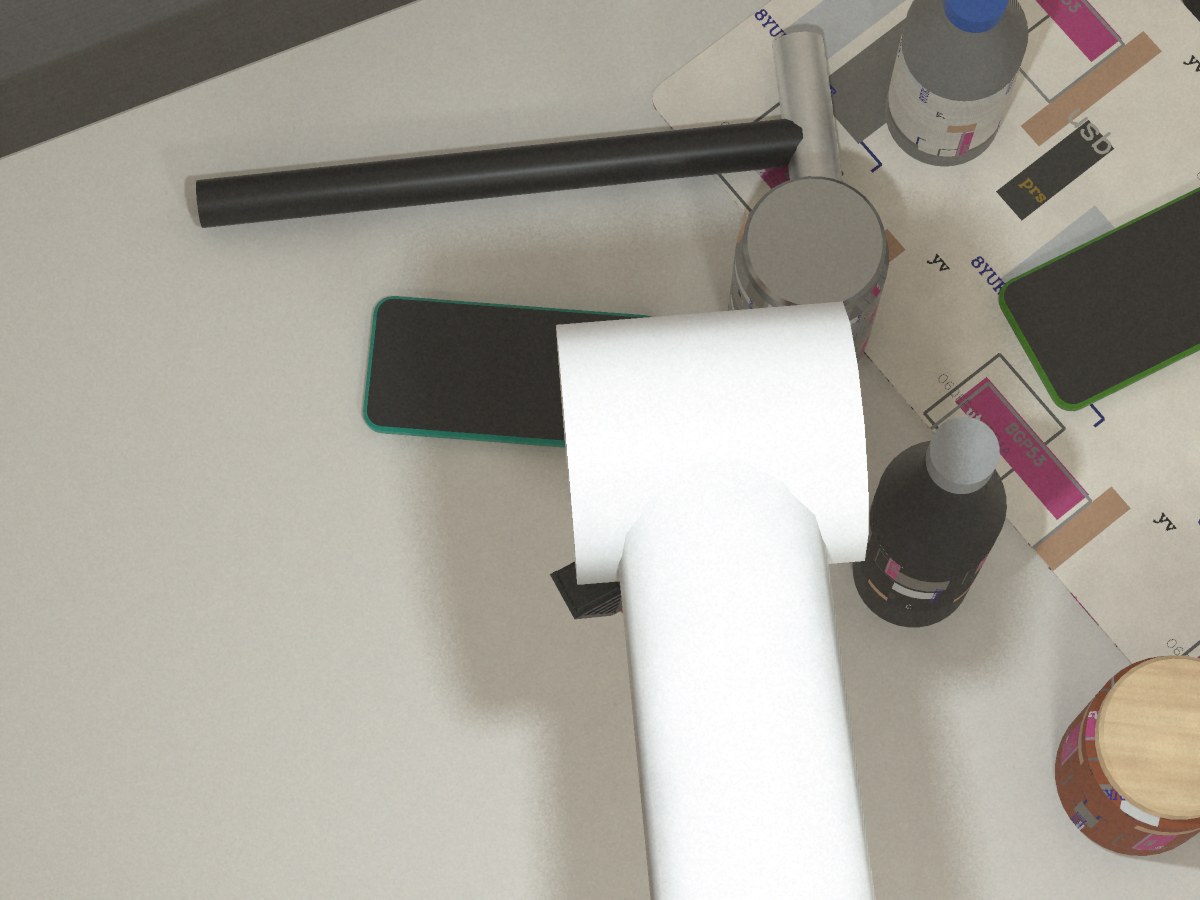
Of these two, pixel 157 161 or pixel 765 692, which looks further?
pixel 157 161

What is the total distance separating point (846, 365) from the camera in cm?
105.1

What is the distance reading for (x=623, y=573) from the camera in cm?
105.7

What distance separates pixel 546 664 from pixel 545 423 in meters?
0.12

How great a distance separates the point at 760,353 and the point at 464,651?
1.525 feet

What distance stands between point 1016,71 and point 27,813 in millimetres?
609

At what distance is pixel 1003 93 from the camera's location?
146.9 centimetres

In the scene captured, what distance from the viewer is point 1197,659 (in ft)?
4.44

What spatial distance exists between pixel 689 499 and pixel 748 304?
39.6 cm

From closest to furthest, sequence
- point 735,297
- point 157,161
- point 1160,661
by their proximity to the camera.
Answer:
point 1160,661
point 735,297
point 157,161

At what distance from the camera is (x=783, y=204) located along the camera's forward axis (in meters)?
1.40

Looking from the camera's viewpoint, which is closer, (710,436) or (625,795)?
(710,436)

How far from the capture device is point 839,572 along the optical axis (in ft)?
4.90

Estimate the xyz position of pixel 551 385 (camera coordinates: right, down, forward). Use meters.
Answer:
(-0.025, -0.033, 1.510)

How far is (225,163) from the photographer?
1.55m

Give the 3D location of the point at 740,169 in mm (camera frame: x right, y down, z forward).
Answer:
(73, -145, 1531)

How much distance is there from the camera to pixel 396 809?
1463 millimetres
